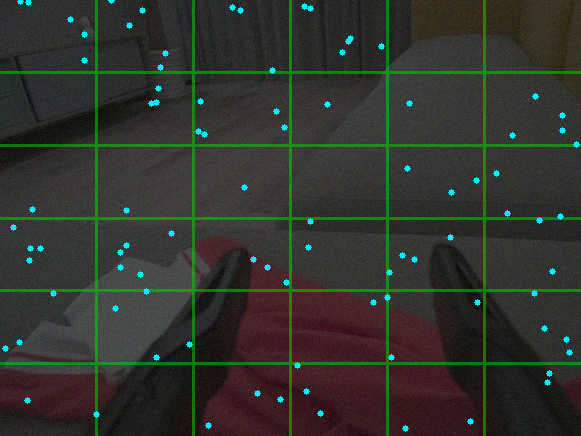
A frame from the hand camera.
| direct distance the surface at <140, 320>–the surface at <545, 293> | 291 mm |
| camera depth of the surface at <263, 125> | 2496 mm |
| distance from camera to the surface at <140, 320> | 315 mm |
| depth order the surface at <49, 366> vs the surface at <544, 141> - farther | the surface at <544, 141> |
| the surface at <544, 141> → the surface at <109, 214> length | 1350 mm |
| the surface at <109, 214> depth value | 1565 mm |
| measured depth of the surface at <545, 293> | 312 mm |
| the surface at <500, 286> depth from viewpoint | 324 mm |
